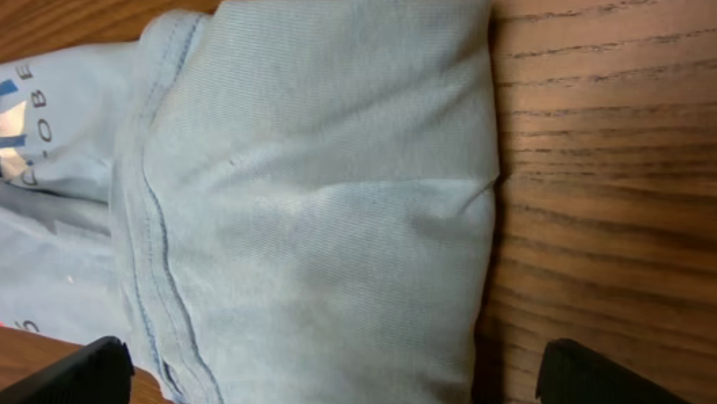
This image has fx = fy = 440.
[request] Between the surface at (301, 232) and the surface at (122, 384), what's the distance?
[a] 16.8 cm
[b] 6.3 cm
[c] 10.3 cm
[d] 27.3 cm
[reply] [b] 6.3 cm
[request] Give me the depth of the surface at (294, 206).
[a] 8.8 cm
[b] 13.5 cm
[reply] [b] 13.5 cm
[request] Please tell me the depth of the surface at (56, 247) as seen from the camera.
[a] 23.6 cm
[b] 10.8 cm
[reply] [a] 23.6 cm
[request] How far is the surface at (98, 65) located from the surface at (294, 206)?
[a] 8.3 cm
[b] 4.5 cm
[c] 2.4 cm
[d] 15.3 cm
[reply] [d] 15.3 cm
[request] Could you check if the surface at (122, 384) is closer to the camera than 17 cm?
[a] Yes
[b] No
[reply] [a] Yes
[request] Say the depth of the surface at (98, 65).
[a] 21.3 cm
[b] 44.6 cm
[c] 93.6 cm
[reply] [a] 21.3 cm
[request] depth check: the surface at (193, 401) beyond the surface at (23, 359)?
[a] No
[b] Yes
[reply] [a] No
